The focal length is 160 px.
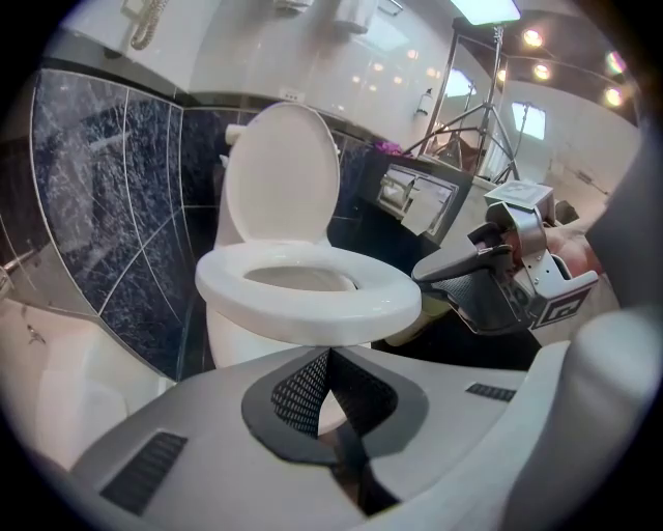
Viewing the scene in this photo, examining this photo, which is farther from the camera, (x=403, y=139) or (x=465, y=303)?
(x=403, y=139)

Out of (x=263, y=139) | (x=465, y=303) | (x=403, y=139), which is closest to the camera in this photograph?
(x=465, y=303)

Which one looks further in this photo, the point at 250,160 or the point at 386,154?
the point at 386,154

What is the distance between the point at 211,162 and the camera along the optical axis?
47.6 cm

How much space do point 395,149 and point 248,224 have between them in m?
0.677

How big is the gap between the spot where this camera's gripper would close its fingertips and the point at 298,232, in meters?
0.456

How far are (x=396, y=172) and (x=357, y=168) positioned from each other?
9.69 inches

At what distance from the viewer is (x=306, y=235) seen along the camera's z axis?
537mm

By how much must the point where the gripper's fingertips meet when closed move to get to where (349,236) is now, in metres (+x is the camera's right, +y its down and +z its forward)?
(0.120, -0.216, 0.865)

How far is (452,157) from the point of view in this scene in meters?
0.703

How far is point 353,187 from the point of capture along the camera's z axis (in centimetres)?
77.8

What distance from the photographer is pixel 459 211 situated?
1.174 feet

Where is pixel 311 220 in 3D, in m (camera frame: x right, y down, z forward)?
(-0.062, -0.145, 0.525)

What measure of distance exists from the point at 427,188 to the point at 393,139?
0.470m

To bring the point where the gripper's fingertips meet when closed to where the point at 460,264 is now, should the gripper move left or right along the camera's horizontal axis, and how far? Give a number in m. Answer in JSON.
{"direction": "right", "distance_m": 0.117}

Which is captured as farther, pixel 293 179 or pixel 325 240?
pixel 325 240

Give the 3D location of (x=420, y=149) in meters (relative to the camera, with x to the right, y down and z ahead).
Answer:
(0.544, -0.677, 0.742)

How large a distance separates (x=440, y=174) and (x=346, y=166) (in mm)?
451

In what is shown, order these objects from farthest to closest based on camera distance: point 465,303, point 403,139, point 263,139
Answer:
1. point 403,139
2. point 263,139
3. point 465,303

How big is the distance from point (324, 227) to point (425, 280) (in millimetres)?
443

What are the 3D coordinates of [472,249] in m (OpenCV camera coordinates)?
(0.136, -0.012, 0.117)

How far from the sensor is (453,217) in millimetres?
377

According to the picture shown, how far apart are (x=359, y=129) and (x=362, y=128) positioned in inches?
0.47

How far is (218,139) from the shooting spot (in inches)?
17.06

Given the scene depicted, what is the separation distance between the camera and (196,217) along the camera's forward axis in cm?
57.6

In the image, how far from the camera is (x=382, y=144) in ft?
2.039
